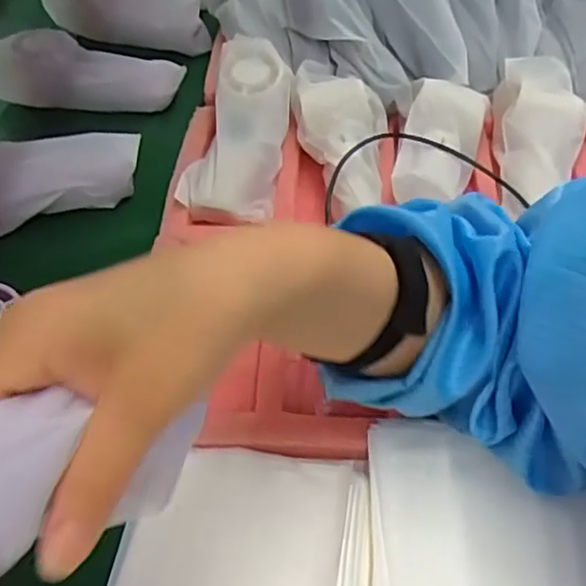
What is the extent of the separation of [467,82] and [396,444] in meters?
0.323

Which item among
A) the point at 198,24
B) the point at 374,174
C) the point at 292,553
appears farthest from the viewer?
the point at 198,24

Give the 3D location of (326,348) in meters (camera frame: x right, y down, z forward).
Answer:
(0.016, 0.026, 0.298)

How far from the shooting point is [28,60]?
57.9 cm

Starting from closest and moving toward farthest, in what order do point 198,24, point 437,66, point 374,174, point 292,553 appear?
1. point 292,553
2. point 374,174
3. point 437,66
4. point 198,24

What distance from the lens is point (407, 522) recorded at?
34.1cm

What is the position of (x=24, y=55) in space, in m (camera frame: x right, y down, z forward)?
(-0.247, -0.219, 0.577)

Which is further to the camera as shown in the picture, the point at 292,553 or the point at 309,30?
the point at 309,30

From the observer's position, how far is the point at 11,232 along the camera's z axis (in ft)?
1.676

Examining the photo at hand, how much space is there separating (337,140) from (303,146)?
0.123 ft

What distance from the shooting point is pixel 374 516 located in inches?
13.69

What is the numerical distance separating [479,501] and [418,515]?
1.39 inches

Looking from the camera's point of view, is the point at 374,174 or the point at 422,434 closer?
the point at 422,434

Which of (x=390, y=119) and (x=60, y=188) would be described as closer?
(x=60, y=188)

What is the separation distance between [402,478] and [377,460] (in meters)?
0.017

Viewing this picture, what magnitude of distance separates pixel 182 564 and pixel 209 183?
0.909 feet

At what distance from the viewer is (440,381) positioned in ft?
1.023

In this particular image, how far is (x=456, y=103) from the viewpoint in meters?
0.517

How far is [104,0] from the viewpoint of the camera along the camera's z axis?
651 millimetres

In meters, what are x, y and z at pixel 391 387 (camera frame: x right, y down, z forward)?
(0.051, 0.049, 0.326)

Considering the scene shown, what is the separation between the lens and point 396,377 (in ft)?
1.084

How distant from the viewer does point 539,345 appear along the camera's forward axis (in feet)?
0.900

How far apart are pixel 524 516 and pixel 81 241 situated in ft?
1.367
